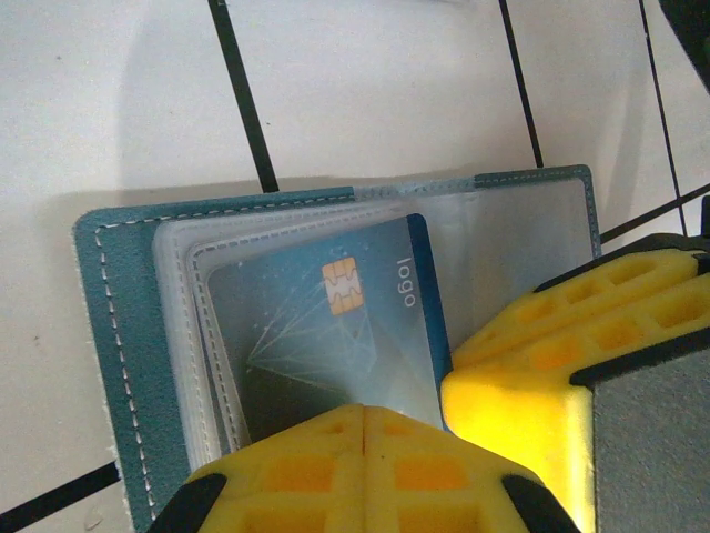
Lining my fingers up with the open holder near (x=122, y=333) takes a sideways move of 4.2 cm left.
